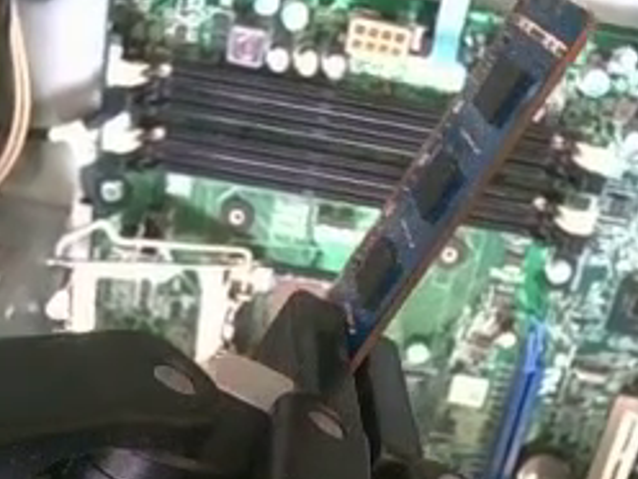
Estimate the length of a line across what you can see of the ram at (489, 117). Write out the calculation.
Physical span ≈ 5.4 cm
Opposite edges: (347, 334), (566, 0)
Span in pixels = √((566 − 347)² + (334 − 0)²) = 399 px
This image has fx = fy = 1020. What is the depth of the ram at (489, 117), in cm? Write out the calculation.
Distance from the camera = focal length × physical span ÷ span in pixels = 1020 × 5.4 ÷ 399 = 13.8 cm
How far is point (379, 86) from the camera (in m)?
0.327
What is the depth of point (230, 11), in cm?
31.9
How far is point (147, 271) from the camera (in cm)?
34.3
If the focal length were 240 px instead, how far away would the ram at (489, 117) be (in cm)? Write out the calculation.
Distance from the camera = focal length × physical span ÷ span in pixels = 240 × 5.4 ÷ 399 = 3.2 cm
